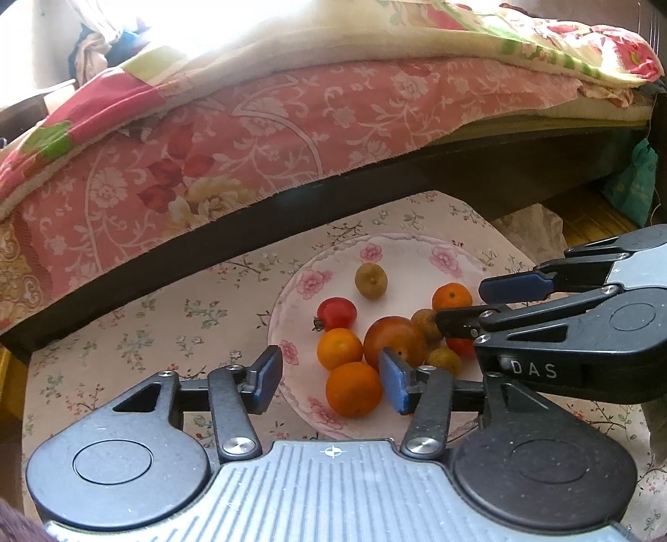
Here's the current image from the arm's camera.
**Judging by the image, how wide do you think the small tan round fruit @ (371, 277) is in centimetres? Round it. Just the number.**
3

**Say the depth of the tangerine @ (353, 390). Report lengths in centimetres. Round it. Just the number.**
18

**Looking at this photo, what's the depth of the larger red-orange fruit @ (397, 334) in centimetres? Round it. Just the number.**
19

